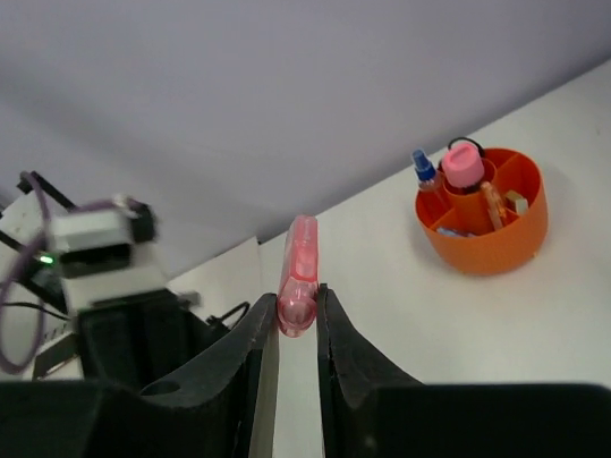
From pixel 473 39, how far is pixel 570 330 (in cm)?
43.2

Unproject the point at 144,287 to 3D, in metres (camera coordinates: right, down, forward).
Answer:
(-0.104, 0.038, 0.289)

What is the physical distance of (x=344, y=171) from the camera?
0.779 meters

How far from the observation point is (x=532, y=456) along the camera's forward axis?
0.030 metres

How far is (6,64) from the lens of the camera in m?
0.604

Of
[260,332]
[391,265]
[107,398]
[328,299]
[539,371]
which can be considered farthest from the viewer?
[391,265]

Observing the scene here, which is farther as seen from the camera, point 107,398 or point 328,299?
point 328,299

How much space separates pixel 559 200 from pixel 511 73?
239mm

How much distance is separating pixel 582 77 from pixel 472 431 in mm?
819

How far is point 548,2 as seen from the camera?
63.3 cm

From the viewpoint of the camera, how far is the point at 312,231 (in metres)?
0.159

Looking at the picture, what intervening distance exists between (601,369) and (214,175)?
1.953ft

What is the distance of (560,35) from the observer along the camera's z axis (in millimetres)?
666

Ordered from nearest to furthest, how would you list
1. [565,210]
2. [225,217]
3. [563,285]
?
[563,285] < [565,210] < [225,217]

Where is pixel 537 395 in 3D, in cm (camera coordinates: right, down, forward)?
(1.8, 1.3, 3.3)

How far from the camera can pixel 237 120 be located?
696mm

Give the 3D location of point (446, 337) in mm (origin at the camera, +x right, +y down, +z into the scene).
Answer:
(170, 131, 533)

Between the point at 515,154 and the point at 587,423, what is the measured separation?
1.865 feet

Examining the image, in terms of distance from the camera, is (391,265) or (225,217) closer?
(391,265)

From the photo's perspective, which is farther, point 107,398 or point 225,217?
point 225,217

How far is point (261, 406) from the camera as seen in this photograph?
0.090m

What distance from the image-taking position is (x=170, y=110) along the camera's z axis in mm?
673
